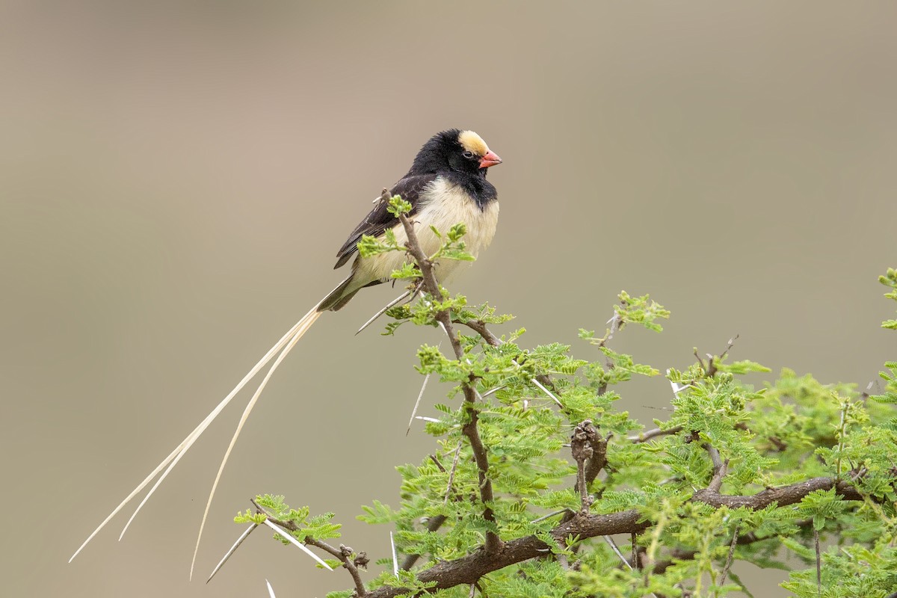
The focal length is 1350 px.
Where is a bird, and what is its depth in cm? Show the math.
Position in the image: (431, 208)
Opposite edges: (72, 560), (489, 151)
Span in pixels = sqrt((489 - 72)**2 + (560 - 151)**2) = 584 px
Actual span ~ 31.0 cm
Distance = focal length * actual span / span in pixels = 1350 * 31.0 / 584 = 71.7 cm
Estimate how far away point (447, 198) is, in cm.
70.4
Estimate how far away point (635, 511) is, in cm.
48.6
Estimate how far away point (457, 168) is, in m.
0.739
